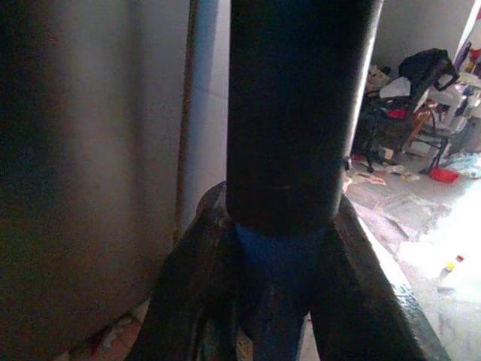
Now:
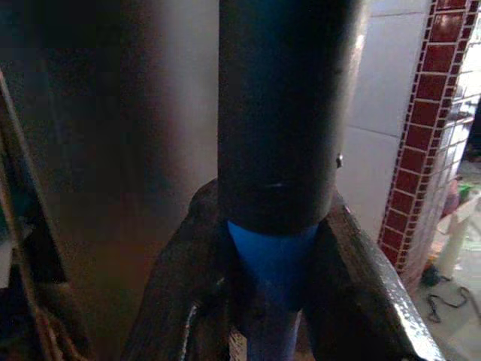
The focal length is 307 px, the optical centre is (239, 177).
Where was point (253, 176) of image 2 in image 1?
on the gripper
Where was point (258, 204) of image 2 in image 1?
on the gripper
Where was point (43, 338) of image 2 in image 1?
out of view
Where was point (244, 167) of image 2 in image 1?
on the gripper
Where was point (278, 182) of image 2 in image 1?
on the gripper
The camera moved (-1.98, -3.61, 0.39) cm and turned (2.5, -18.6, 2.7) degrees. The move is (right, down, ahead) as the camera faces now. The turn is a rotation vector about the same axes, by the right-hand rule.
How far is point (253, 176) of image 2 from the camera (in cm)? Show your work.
In image 1: it moves with the camera, so can't triangulate
Estimated depth ≈ 5.8 cm
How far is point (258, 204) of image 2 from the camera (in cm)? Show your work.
In image 1: it moves with the camera, so can't triangulate
Estimated depth ≈ 5.9 cm
